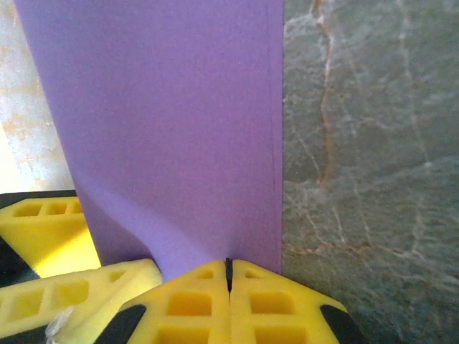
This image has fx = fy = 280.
**Question:** Please say distance from gripper finger tip until the thin purple paper sheet at pixel x=163, y=89.
[A] 6.3 centimetres [B] 22.7 centimetres [C] 3.3 centimetres [D] 12.0 centimetres
**Answer:** [A]

